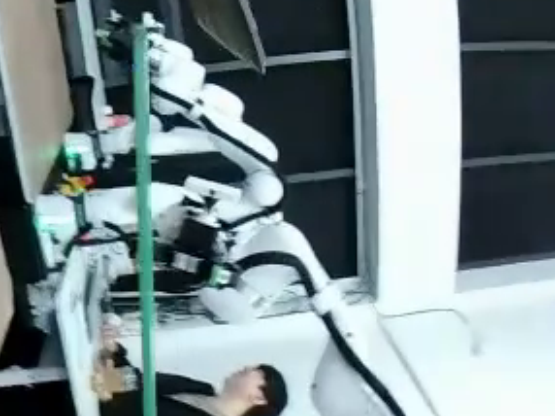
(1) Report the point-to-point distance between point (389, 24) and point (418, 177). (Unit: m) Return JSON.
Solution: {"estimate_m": 1.10}
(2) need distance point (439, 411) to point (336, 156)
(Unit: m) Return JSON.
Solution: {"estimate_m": 1.94}
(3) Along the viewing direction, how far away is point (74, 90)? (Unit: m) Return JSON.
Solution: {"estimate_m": 3.45}
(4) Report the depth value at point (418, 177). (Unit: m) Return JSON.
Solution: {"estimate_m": 4.96}
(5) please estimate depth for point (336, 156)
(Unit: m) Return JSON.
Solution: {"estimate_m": 5.08}
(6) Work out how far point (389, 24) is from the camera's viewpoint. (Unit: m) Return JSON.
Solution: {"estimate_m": 4.57}
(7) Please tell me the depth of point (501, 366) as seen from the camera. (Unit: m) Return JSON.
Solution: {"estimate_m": 4.47}
